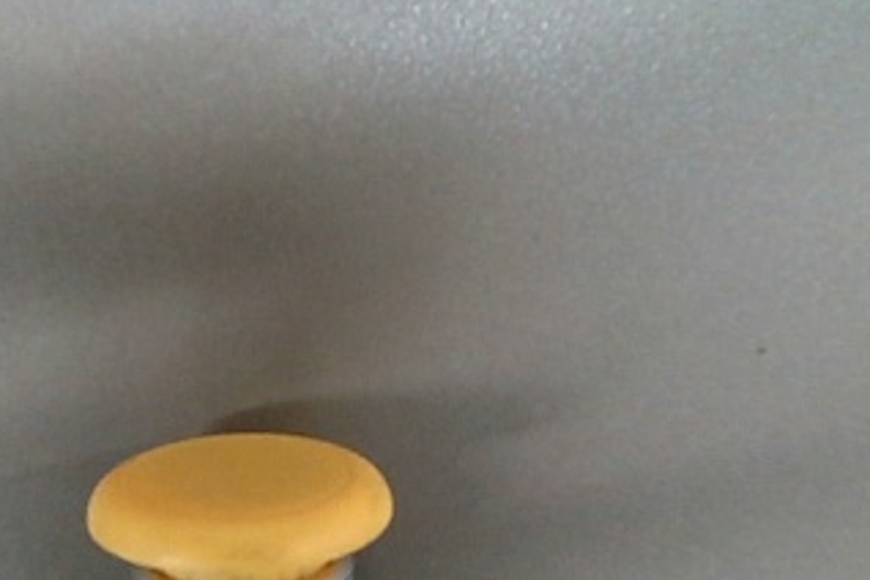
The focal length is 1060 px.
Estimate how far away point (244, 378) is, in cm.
15.7
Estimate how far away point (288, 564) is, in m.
0.127
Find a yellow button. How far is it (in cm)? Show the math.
Location: (217, 510)
Endpoints: (88, 511), (389, 511)
Size in the image = 389 - 88 = 301 px
Actual size ~ 3.8 cm
Distance from the camera = focal length * actual size / size in the image = 1060 * 3.8 / 301 = 13.4 cm
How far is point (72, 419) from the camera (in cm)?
15.9
